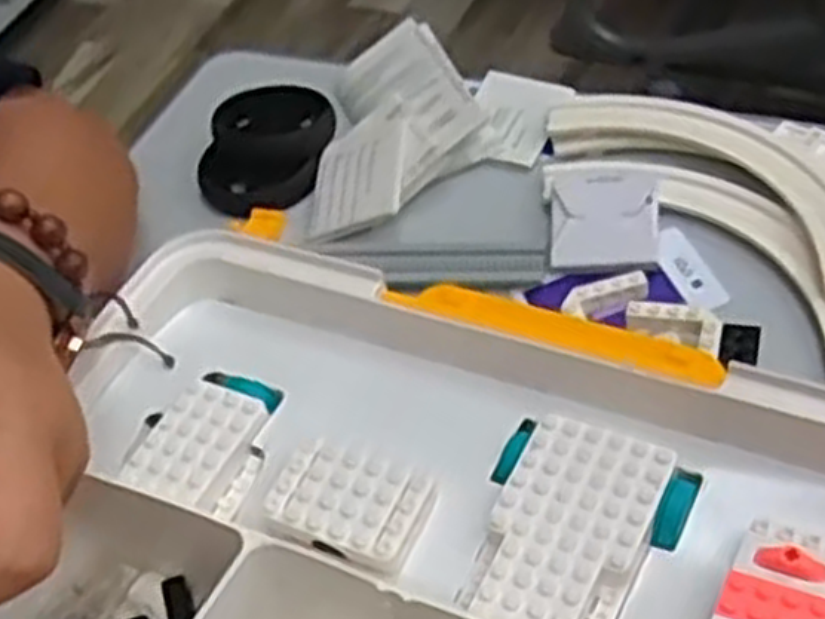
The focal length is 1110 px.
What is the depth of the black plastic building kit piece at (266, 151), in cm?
56.3
